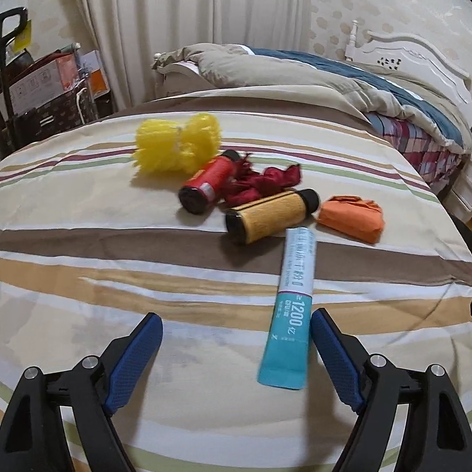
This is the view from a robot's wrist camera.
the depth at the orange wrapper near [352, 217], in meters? It's roughly 0.152 m from the lens.
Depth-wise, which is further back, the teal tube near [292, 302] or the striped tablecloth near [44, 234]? The striped tablecloth is deeper.
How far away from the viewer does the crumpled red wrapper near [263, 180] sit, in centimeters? 16.4 cm, roughly.
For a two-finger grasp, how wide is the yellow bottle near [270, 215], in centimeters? The yellow bottle near [270, 215]: about 2.3 cm.
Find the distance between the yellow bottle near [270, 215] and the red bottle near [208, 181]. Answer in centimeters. Close to 5.3 cm.
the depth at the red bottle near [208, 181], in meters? I'd say 0.158 m.
